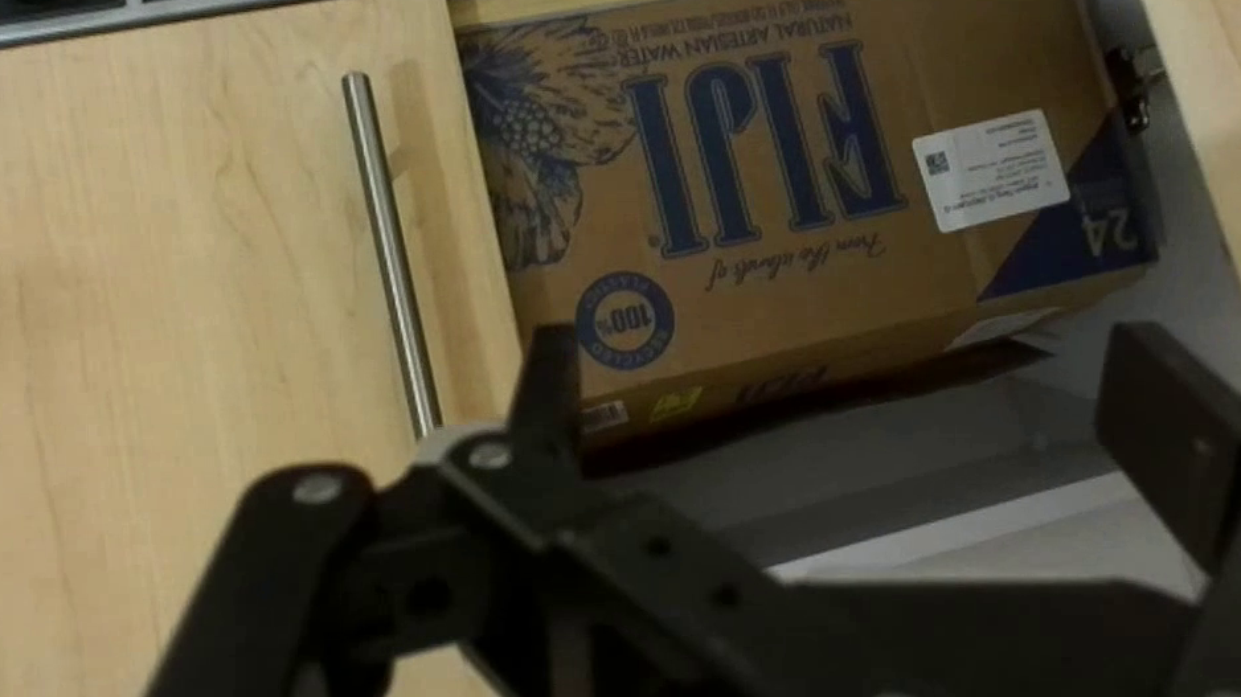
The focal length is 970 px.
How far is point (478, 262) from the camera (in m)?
0.418
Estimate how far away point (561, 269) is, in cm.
44.6
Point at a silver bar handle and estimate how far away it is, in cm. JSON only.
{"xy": [356, 85], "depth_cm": 39.9}
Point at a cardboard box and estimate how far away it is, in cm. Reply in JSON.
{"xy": [809, 177], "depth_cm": 47.9}
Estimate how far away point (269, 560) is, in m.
0.096
